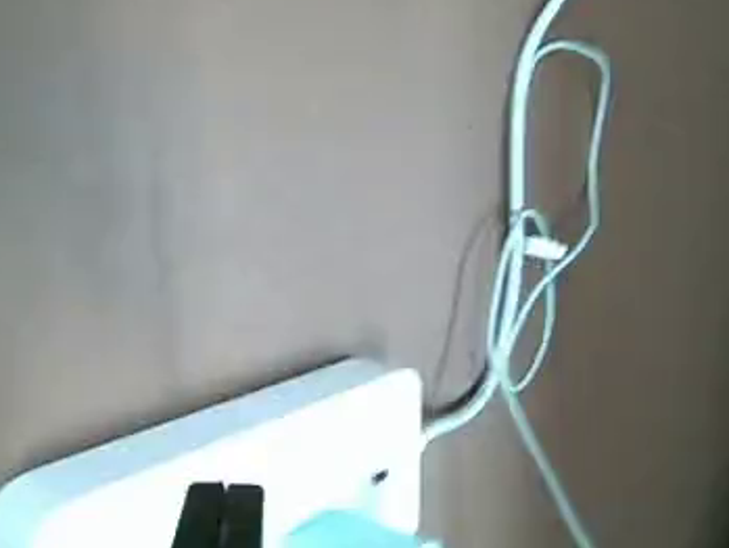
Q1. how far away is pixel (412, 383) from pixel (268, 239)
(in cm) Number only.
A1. 9.1

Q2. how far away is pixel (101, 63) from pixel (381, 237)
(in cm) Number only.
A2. 16.1

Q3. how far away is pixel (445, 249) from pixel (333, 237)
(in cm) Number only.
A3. 9.1

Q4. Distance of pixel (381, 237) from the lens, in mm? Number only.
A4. 364

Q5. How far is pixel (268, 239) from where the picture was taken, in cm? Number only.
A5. 30.4

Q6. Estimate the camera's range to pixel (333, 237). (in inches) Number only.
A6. 13.2

